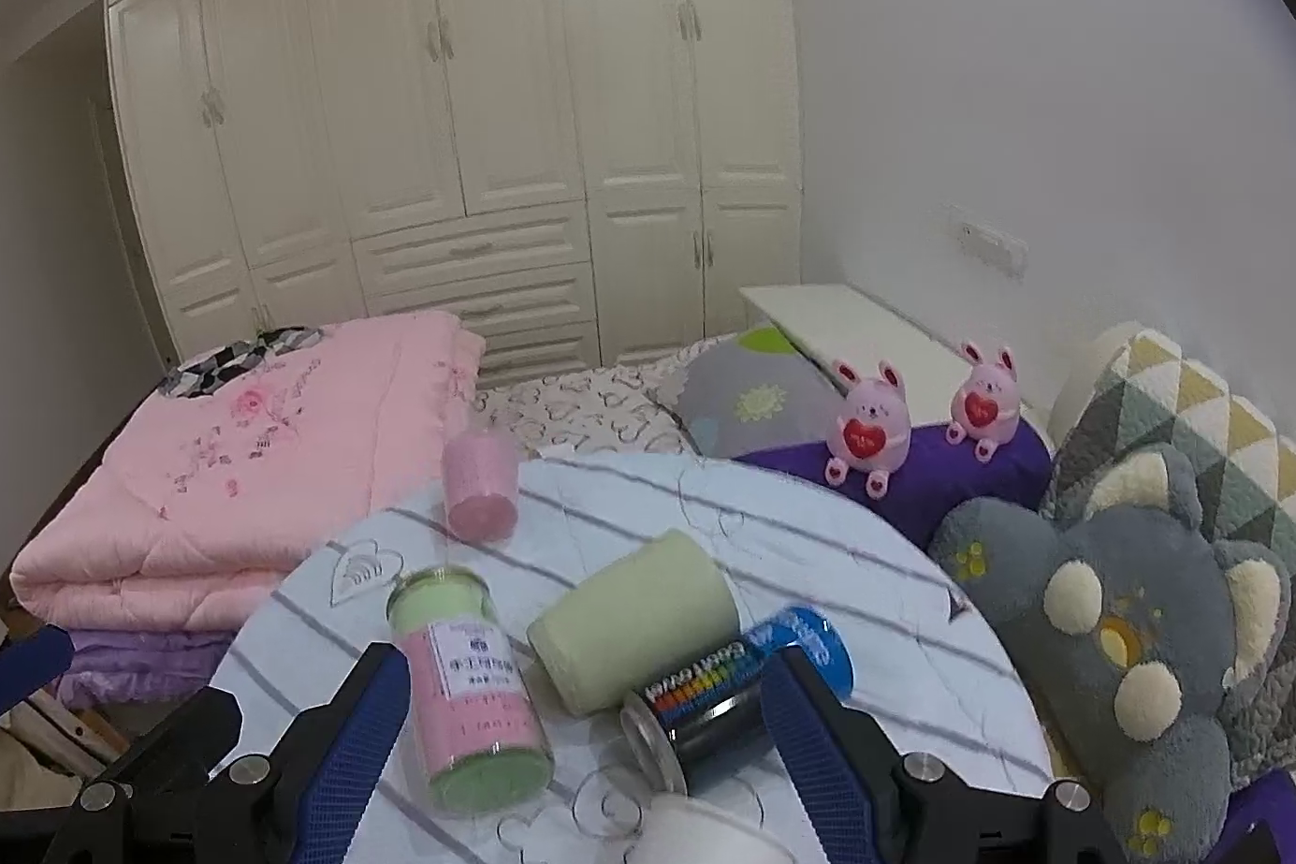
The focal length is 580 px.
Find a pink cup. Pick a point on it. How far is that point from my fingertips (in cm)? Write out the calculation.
Where the fingertips would meet: pixel (588, 665), depth ≈ 12.9 cm
Pink cup: pixel (480, 465), depth ≈ 43.5 cm
Ahead = object depth - fingertip depth = 43.5 - 12.9 = 30.6 cm
Right of the fingertips ≈ -8.0 cm
Down from the fingertips ≈ -6.7 cm
Total distance = sqrt(ahead^2 + right^2 + down^2) = sqrt(30.6^2 + (-8.0)^2 + (-6.7)^2) = 32.3 cm
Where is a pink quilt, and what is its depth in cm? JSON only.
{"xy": [215, 494], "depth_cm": 82.2}
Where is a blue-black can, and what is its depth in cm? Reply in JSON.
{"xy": [693, 727], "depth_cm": 24.4}
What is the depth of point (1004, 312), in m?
0.984
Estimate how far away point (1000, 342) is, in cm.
102.3
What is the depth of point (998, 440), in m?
0.683
